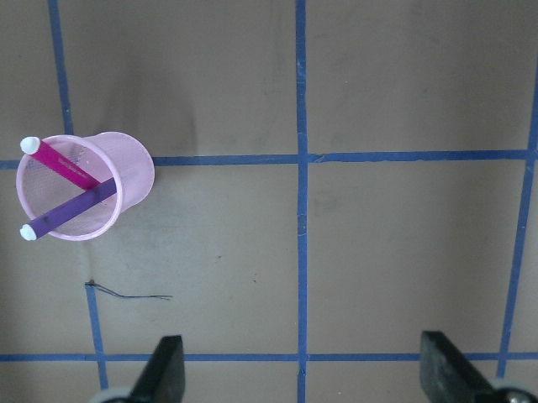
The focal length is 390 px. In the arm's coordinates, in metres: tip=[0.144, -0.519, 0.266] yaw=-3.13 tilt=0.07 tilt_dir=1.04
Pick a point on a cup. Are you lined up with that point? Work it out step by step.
Cup: pixel (135, 175)
Going straight down, the gripper lands at: (290, 212)
Error right in the image ≈ -0.145 m
Error up in the image ≈ 0.051 m
Image right, in the arm's axes = (cos(yaw), sin(yaw)) = (cos(-3.13), sin(-3.13)) = (-1.000, -0.012)
Image up, in the arm's axes = (-sin(yaw), cos(yaw)) = (0.012, -1.000)
Move = error right * image right + error up * image up = -0.145 * (-1.000, -0.012) + 0.051 * (0.012, -1.000) = (0.146, -0.049) m
Goal = tip + move = (0.144, -0.519) + (0.146, -0.049) = (0.290, -0.568) m
Distance to move = sqrt(0.146^2 + (-0.049)^2) = 0.154 m
Lined up (within 0.02 m)? 0.154 >= 0.02, so no
